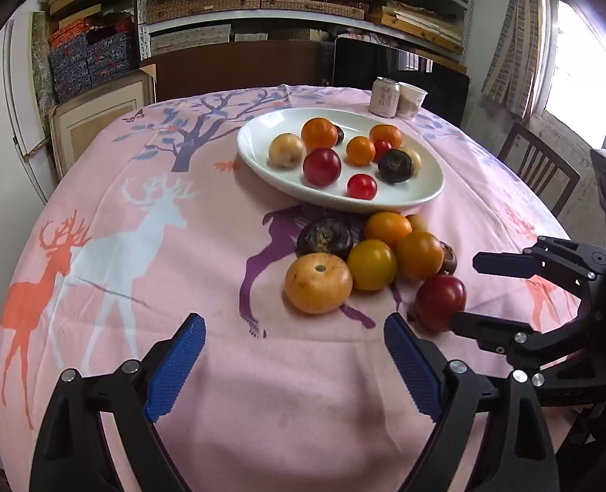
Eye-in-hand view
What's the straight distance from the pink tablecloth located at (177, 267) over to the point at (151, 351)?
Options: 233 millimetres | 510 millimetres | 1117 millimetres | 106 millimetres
106 millimetres

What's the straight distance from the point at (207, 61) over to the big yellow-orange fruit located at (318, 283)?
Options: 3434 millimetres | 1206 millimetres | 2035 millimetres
1206 millimetres

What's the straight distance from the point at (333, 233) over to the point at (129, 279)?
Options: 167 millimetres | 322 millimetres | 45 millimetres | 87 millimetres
167 millimetres

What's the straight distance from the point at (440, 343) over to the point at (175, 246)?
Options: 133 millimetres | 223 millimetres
223 millimetres

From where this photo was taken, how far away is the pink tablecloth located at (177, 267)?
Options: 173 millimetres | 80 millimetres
173 millimetres

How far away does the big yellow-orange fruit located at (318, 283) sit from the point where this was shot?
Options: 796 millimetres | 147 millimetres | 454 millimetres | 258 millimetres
147 millimetres

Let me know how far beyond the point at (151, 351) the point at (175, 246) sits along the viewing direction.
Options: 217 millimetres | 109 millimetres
109 millimetres

